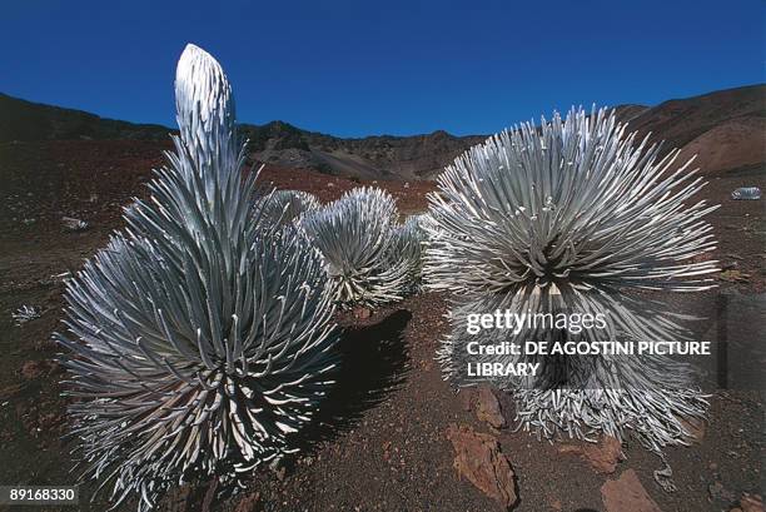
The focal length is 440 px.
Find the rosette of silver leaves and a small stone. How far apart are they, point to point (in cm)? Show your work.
Rosette of silver leaves: pixel (575, 262), depth ≈ 68.3 cm
Small stone: pixel (483, 463), depth ≈ 67.7 cm
Difference across the image ≈ 34.5 cm
Depth difference = 68.3 - 67.7 = 0.6 cm
Straight-line distance = sqrt(difference across the image^2 + depth difference^2) = sqrt(34.5^2 + 0.6^2) = 34.5 cm
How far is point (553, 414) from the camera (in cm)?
74.2
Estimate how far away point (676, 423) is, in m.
0.69
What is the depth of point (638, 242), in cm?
66.6
